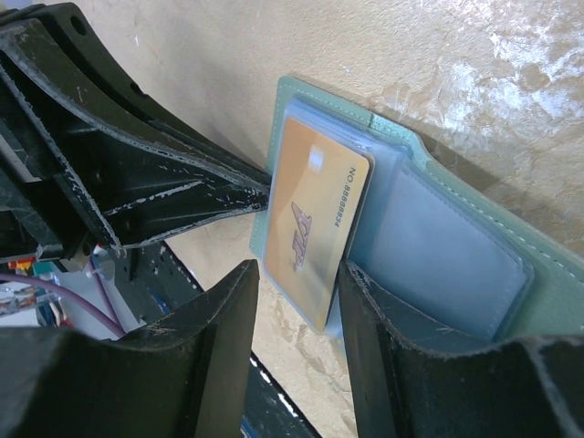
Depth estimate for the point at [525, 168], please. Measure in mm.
Approximately 112 mm.
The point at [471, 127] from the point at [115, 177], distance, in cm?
Just about 15.0 cm.
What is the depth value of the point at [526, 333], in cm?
Depth: 9.6 cm.
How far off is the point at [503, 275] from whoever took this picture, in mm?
98 mm, roughly.
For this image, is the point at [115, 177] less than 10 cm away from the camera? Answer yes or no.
No
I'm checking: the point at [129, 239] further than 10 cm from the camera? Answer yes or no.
Yes
